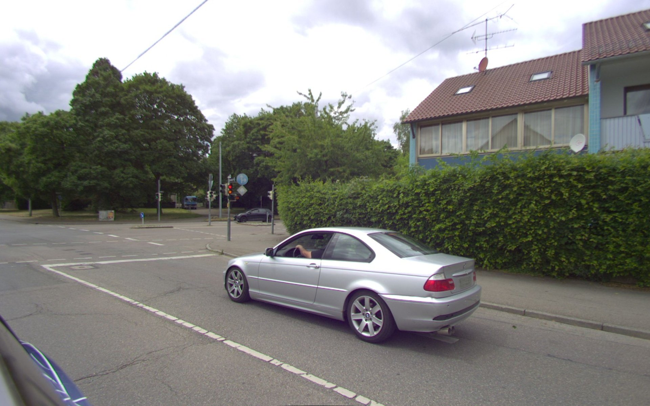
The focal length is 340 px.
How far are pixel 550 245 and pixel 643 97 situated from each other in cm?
906

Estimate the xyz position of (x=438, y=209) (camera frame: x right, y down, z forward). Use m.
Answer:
(3.31, 0.20, 9.46)

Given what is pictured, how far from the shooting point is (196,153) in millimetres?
40875

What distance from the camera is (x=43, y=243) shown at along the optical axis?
13.4 meters

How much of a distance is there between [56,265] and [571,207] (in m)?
12.0

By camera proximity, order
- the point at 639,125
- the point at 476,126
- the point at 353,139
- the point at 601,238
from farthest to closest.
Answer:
1. the point at 353,139
2. the point at 476,126
3. the point at 639,125
4. the point at 601,238

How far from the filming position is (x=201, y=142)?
41924mm

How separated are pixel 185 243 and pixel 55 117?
29.4 meters

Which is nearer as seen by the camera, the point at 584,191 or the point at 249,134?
the point at 584,191

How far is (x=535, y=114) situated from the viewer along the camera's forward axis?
13809mm

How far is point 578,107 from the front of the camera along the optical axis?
510 inches

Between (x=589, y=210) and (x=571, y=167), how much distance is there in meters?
0.96

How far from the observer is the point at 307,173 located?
49.6 feet

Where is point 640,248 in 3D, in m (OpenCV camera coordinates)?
(6.34, 0.90, 6.67)

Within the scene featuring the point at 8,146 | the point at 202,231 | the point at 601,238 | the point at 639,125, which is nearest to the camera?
the point at 601,238

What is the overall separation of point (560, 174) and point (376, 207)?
5112 mm

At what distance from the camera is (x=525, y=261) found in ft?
28.0

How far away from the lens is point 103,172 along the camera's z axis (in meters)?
35.2

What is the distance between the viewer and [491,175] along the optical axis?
333 inches

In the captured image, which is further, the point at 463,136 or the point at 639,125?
the point at 463,136

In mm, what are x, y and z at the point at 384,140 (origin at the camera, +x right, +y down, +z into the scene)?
(3346, -3062, 17439)

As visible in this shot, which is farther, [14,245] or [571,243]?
[14,245]

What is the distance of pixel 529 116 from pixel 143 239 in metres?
18.0
